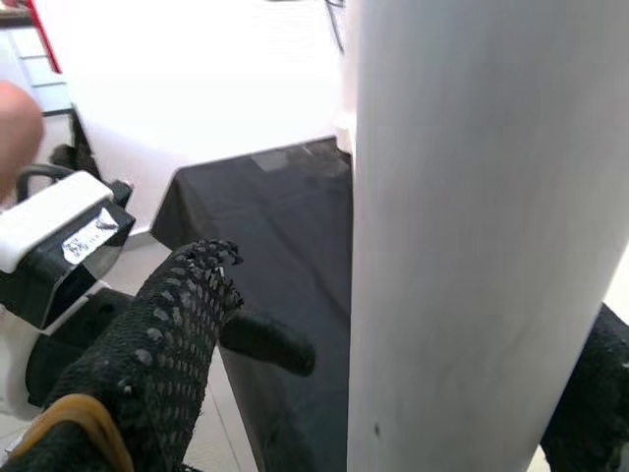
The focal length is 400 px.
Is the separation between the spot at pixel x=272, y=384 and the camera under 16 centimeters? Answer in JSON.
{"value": false}
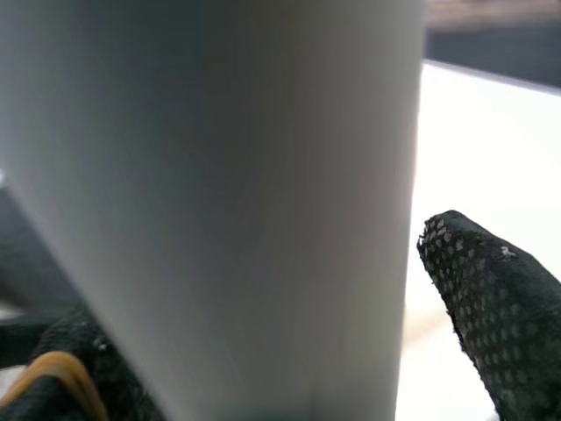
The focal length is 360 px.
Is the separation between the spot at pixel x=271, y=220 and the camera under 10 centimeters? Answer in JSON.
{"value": true}
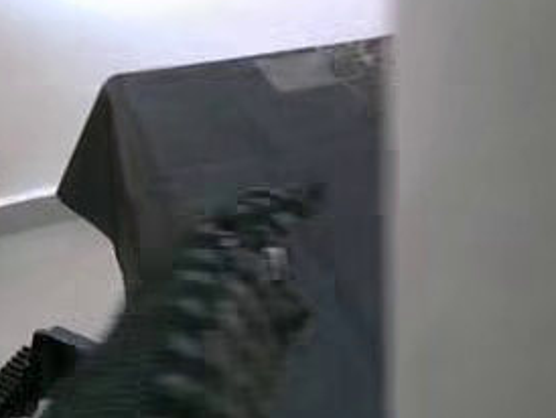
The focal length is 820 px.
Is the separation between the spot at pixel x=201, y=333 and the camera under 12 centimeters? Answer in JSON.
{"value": true}
